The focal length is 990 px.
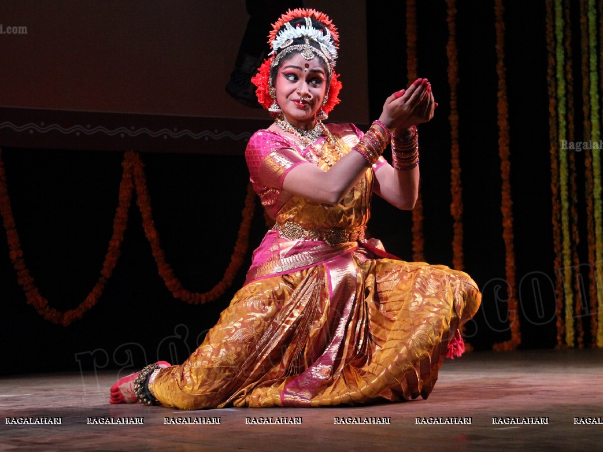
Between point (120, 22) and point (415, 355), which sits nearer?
point (415, 355)

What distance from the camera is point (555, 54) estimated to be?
20.1 ft

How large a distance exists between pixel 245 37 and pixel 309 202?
214cm

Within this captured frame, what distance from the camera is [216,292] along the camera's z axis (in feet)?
17.7

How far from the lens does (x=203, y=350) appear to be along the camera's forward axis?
10.2 ft

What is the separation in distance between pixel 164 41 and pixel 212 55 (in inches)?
10.0

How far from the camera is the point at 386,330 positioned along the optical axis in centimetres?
316

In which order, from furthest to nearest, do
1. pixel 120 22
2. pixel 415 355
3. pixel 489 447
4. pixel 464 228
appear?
pixel 464 228 → pixel 120 22 → pixel 415 355 → pixel 489 447

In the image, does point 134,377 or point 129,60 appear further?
point 129,60

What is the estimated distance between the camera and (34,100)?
4.73m

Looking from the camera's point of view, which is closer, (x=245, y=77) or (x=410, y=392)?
(x=410, y=392)

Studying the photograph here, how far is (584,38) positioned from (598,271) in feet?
4.86

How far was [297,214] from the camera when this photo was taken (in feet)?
10.7

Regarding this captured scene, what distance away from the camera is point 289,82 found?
3.37 meters

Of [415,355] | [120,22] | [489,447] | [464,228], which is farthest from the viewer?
[464,228]

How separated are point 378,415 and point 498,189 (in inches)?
139

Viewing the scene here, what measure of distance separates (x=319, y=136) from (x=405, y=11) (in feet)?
8.66

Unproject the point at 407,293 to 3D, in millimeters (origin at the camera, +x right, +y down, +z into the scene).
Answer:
(339, 216, 3150)

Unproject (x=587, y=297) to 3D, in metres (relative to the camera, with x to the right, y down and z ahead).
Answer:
(1.80, 0.45, 6.15)

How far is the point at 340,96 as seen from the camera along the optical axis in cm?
537

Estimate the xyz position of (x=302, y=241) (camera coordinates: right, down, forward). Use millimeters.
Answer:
(2, 51, 3290)

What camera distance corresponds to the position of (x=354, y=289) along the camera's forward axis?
10.6ft

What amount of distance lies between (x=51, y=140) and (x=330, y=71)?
189 centimetres
